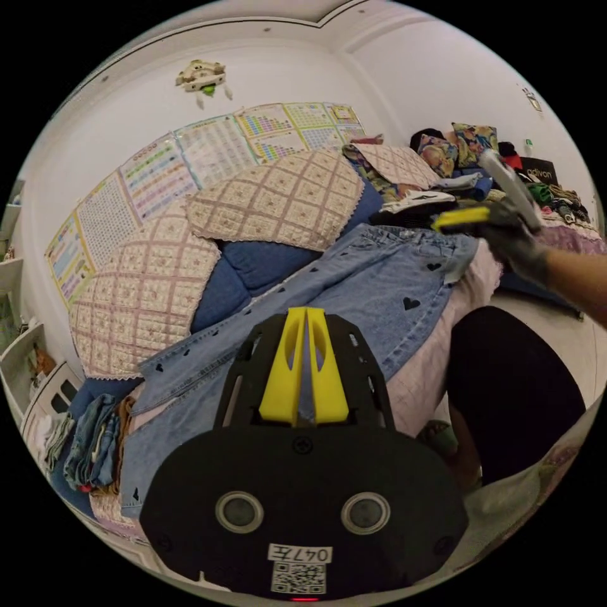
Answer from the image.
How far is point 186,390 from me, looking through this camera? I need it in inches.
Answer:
17.4
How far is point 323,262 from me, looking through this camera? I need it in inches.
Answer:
32.7
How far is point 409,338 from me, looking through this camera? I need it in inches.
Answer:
11.5
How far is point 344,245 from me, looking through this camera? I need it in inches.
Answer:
33.3
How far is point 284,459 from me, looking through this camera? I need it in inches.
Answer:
1.7
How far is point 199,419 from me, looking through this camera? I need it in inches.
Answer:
13.2
